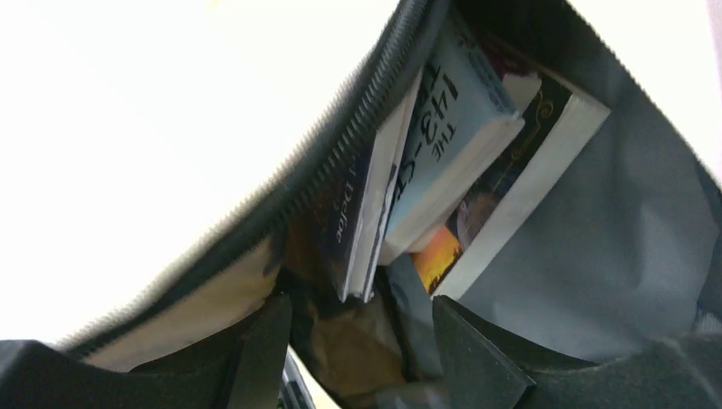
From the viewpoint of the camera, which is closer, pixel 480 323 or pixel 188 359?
pixel 188 359

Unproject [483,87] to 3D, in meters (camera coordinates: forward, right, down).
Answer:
(0.154, 0.048, -0.051)

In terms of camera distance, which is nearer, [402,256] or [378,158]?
[378,158]

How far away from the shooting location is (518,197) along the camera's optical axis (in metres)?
0.194

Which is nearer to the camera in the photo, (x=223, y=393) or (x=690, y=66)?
(x=223, y=393)

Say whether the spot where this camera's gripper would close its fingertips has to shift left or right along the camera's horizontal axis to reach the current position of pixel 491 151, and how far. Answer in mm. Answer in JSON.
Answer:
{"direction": "right", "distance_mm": 58}

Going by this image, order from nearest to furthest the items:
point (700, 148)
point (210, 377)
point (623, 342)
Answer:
point (210, 377) < point (700, 148) < point (623, 342)

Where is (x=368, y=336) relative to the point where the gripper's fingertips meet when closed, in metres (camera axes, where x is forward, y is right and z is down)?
(0.151, 0.003, 0.067)

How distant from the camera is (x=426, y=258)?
24.7cm

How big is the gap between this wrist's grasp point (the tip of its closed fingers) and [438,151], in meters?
0.079

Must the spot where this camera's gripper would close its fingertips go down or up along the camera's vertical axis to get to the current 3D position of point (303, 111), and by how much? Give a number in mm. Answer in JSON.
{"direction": "up", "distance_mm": 66}

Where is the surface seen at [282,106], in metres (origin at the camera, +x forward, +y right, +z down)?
(0.113, -0.026, -0.031)

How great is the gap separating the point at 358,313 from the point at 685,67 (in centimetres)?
26.1

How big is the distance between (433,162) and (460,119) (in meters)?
0.025

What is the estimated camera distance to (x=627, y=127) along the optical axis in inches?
6.33

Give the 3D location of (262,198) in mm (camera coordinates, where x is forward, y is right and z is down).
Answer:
(112, -32, -3)

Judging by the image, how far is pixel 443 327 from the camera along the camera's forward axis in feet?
0.407

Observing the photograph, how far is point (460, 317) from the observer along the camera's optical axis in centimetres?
10.8

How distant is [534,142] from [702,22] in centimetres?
8.1

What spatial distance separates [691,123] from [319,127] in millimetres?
103

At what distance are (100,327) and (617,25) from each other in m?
0.186

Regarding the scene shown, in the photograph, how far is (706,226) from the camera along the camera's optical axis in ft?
0.429

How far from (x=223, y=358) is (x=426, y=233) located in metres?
0.171

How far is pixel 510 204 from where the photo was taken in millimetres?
197

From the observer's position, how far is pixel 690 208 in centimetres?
13.6

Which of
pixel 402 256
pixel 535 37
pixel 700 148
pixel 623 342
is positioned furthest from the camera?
pixel 402 256

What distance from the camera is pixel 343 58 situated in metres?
0.114
